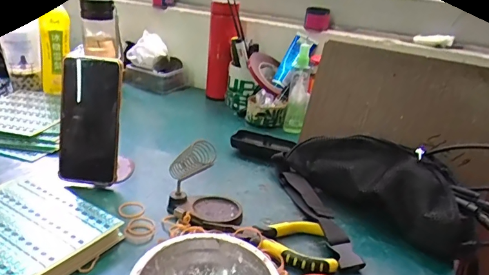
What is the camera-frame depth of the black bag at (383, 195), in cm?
54.6
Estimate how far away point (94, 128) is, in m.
0.532
